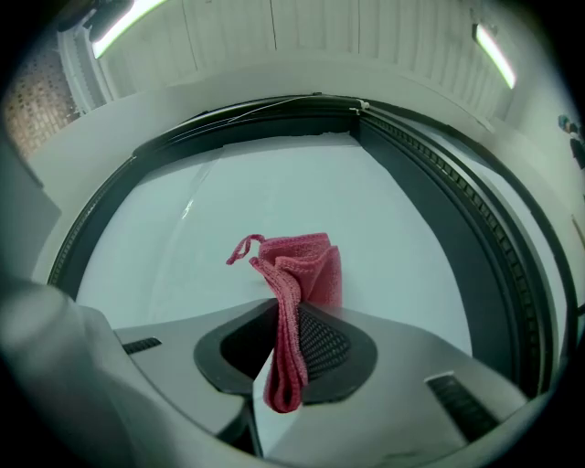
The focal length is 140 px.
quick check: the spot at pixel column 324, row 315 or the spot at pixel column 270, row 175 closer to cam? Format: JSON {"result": "spot at pixel column 324, row 315"}
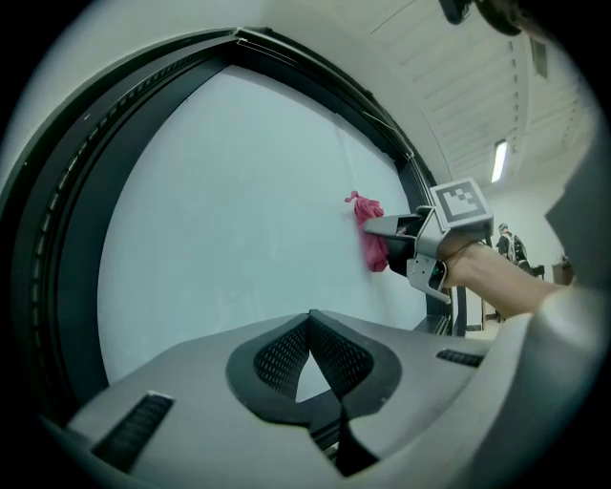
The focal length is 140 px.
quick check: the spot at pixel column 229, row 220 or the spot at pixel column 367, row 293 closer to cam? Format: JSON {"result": "spot at pixel column 229, row 220"}
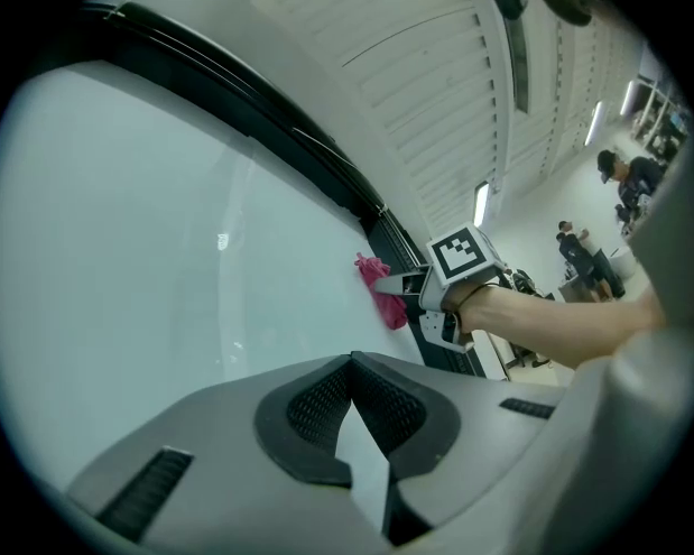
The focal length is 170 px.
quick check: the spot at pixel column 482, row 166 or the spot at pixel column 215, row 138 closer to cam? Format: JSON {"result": "spot at pixel column 215, row 138"}
